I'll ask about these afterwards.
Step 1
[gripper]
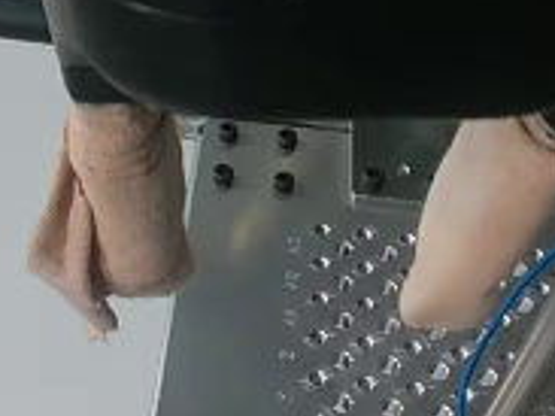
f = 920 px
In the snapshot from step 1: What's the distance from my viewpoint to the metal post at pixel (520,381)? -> 269 mm
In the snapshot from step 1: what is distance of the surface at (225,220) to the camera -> 427 mm
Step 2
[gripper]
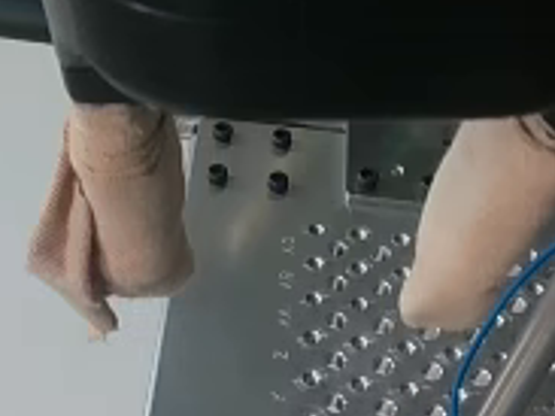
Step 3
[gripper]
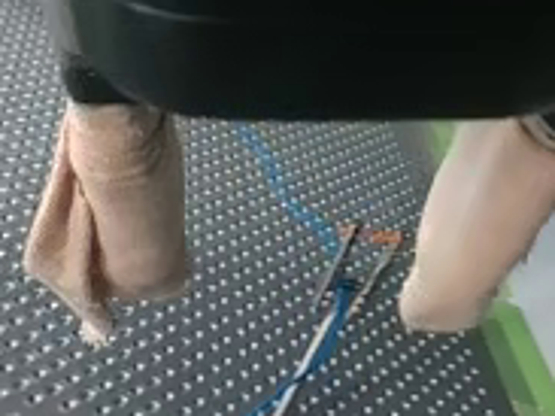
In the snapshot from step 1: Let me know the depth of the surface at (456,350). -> 395 mm
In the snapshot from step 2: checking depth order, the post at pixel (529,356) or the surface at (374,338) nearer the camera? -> the post at pixel (529,356)
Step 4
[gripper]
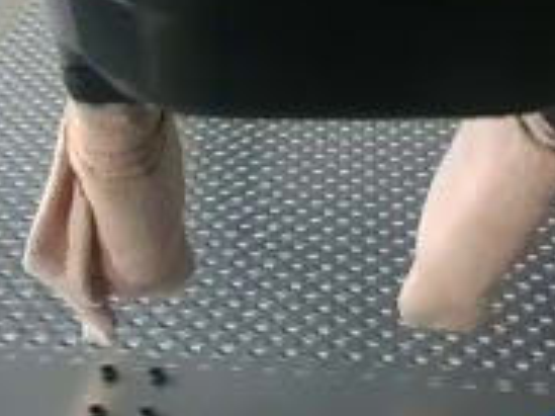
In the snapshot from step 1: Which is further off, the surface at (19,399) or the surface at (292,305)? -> the surface at (19,399)
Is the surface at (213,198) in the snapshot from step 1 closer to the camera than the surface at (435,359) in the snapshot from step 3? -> yes
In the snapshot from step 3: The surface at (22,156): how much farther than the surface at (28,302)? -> 121 mm
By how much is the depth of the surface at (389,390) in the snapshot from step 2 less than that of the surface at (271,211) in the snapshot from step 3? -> 404 mm
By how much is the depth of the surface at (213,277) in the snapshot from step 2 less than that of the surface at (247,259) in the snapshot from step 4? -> 237 mm
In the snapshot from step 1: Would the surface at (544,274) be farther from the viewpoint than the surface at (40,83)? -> no
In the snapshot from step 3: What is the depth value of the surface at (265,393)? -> 606 mm
